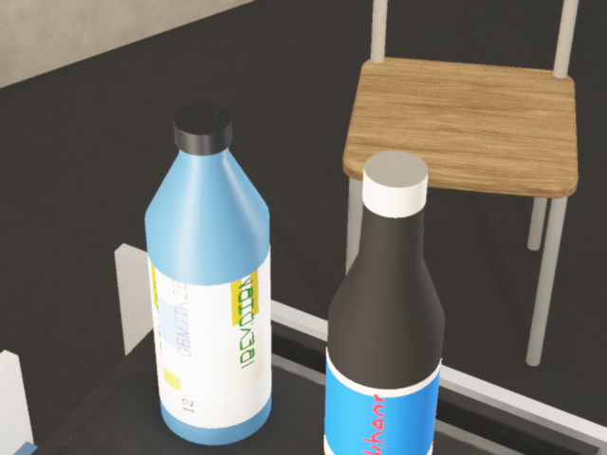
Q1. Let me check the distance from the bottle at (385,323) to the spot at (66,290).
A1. ~2.27 m.

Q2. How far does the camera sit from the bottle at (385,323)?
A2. ~0.63 m.

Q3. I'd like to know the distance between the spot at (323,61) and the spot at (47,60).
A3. ~0.76 m.

